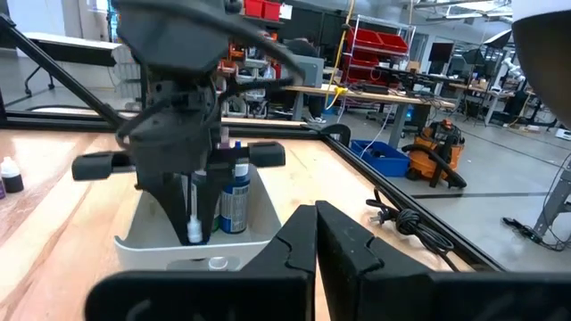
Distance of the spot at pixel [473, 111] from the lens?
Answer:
Approx. 198.7 inches.
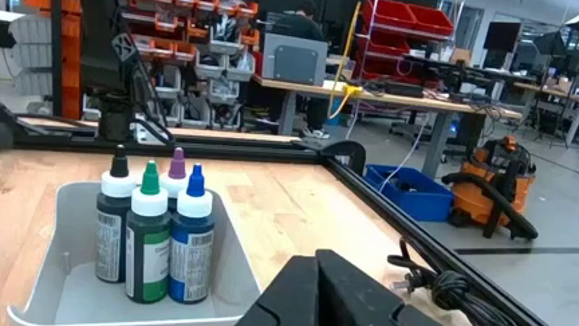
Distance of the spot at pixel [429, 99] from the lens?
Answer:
Approx. 111.2 inches.
